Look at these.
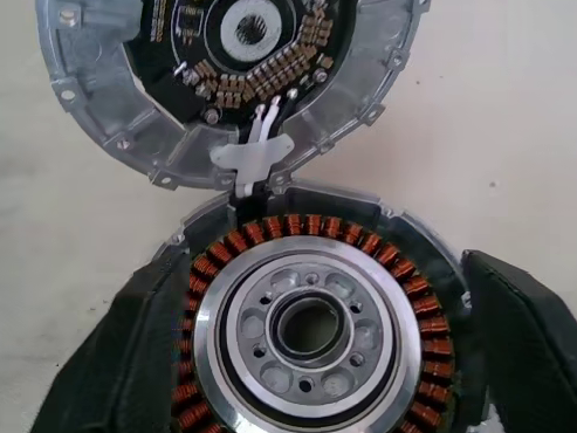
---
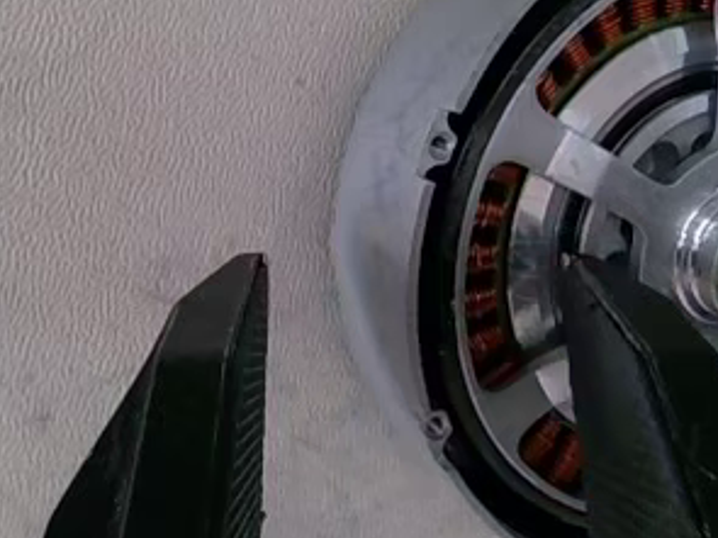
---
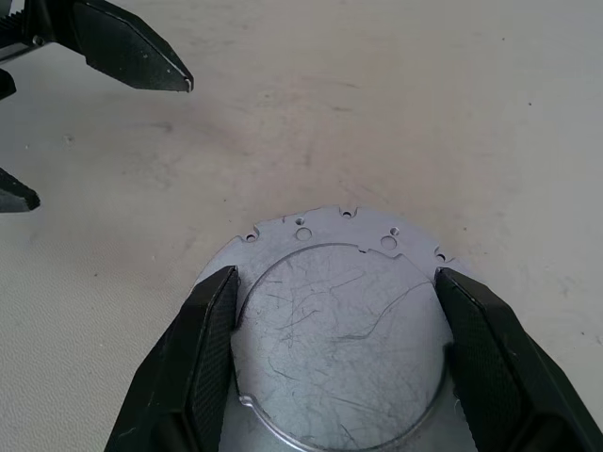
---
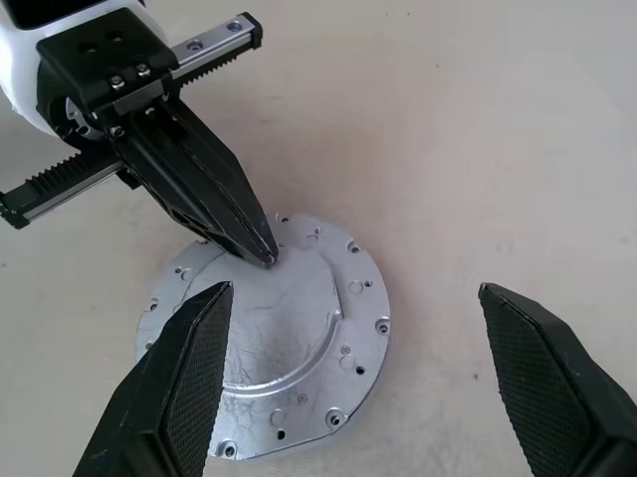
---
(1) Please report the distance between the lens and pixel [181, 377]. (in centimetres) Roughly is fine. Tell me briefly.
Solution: 7 centimetres or so.
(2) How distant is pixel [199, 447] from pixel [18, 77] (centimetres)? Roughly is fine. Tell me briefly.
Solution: Roughly 14 centimetres.
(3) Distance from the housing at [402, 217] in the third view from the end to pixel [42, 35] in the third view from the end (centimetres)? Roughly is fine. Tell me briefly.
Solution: approx 5 centimetres
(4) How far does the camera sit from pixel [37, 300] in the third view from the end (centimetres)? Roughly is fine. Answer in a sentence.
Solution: I'd say 13 centimetres.
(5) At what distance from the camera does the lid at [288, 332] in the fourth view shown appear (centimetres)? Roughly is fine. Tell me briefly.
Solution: 14 centimetres.
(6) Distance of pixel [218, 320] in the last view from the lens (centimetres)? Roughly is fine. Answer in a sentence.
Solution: It's 9 centimetres away.
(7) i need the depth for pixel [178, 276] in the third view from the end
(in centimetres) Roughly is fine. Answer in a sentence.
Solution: It's roughly 14 centimetres from the lens.
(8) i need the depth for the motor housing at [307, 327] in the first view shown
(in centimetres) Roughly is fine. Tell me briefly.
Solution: 12 centimetres or so.
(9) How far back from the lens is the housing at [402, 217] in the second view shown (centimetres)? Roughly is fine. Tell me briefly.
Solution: Somewhere near 12 centimetres.
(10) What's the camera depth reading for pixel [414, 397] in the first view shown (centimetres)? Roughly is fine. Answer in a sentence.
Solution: That's 12 centimetres.
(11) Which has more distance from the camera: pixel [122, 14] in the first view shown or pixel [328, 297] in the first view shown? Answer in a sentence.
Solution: Pixel [328, 297] in the first view shown is further away.
